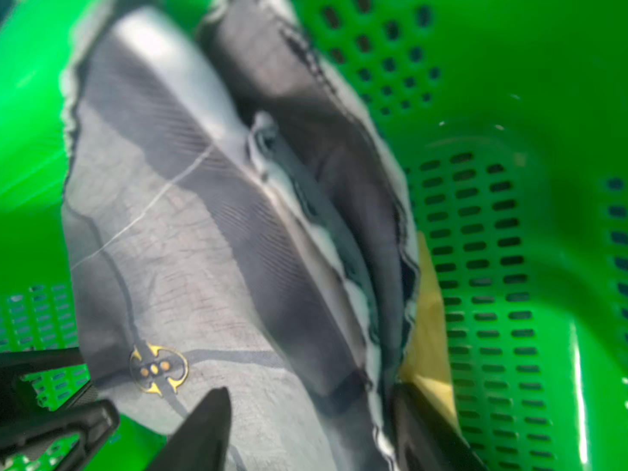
Prompt: State the lateral offset of the pillowcase at (183,267) with respect to the gripper tips.
Response: Left 4.7 cm

Prompt: Suppose you drive the end effector forward by 6 cm. Would you still come up short of the pillowcase at (183,267)?
Response: No

Prompt: If I want the jaws centered on the pillowcase at (183,267) vertically in the wrist view, how far up or down do I go?
Response: Up 3.2 cm

